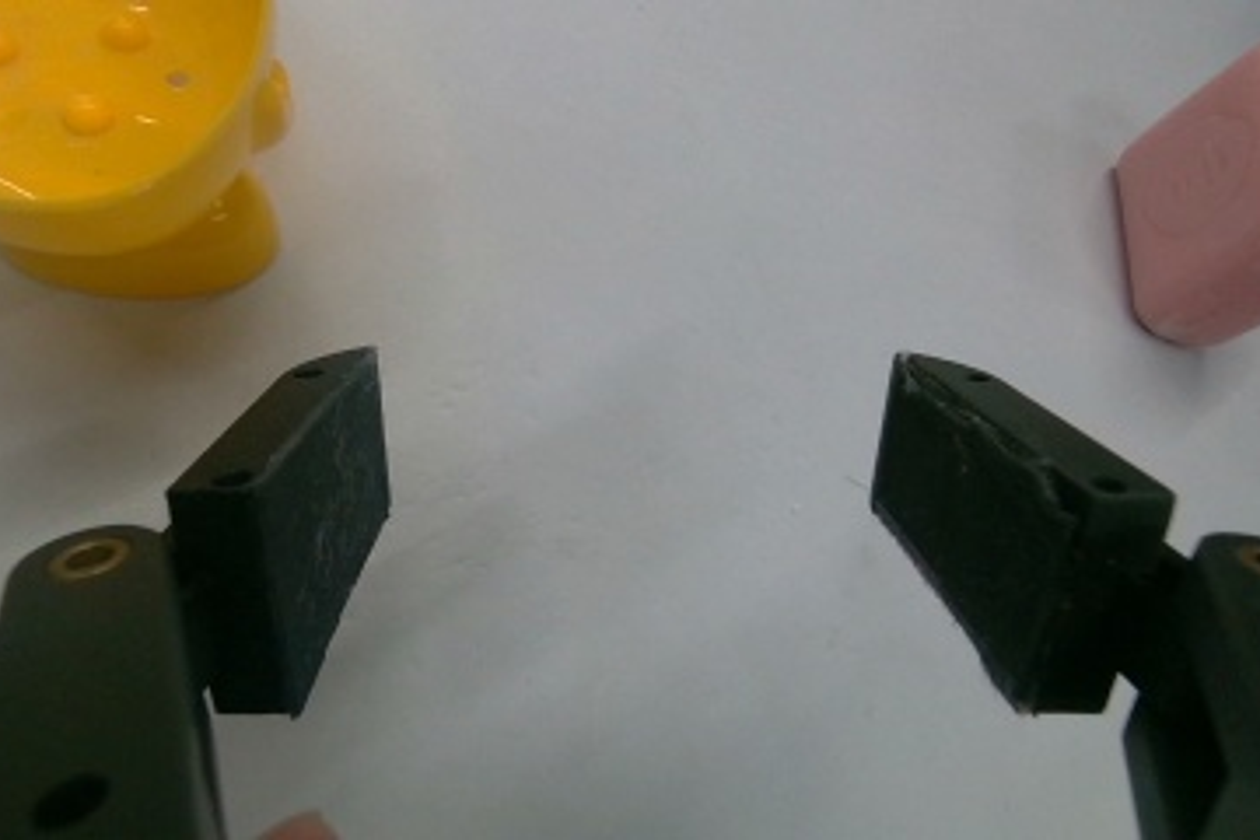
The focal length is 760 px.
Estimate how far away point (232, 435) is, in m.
0.08
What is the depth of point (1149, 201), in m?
0.23
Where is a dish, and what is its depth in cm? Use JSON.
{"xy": [89, 120], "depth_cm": 13.2}
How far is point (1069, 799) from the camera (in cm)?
15.2
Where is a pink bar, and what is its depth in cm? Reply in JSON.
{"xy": [1233, 194], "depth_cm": 20.1}
